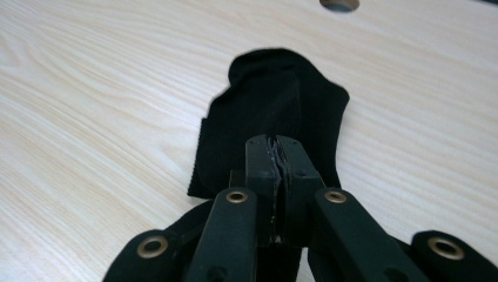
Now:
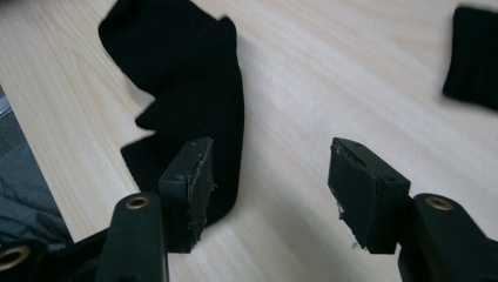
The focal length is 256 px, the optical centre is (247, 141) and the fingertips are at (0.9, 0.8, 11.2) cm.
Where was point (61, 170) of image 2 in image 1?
out of view
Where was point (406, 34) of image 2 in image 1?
[172, 142]
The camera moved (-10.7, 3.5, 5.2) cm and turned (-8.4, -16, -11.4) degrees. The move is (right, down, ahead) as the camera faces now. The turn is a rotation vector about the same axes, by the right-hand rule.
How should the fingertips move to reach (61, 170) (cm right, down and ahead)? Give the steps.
In image 1: out of view, so can't triangulate
Estimated depth ≈ 18.2 cm
Right of the camera ≈ -13.4 cm
Down from the camera ≈ 2.1 cm
From the fingertips = (right, down, depth) - fingertips = (-13.4, 2.1, 18.2) - (0.9, 0.8, 11.2) = (-14.3, 1.3, 7.0) cm
Is that point where the fingertips would close? no
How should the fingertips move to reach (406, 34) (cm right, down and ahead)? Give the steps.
In image 1: (172, 142)
Lens distortion: small
With the camera's turn undone = (172, 142) rotated by (8.4, 16, 11.4) degrees = (250, 97)
Disparity in x = 250 - 406 = -156 px
Pixels from centre = 250 - 247 = 3 px
Depth = (focal length · move right - pixels from centre · move ahead) / disparity = (256 · (-10.7) - 3 · 5.2) / (-156) = (-2739.2 - 15.6) / (-156) = -2754.8 / (-156) = 17.7 cm
Right of the camera = (x - centre x) · depth / focal length = (406 - 247) · 17.7 / 256 = 11.0 cm
Down from the camera = (y - centre y) · depth / focal length = (34 - 141) · 17.7 / 256 = -7.4 cm
From the fingertips = (right, down, depth) - fingertips = (11.0, -7.4, 17.7) - (0.9, 0.8, 11.2) = (10.1, -8.2, 6.5) cm
Is that point where the fingertips would close? no
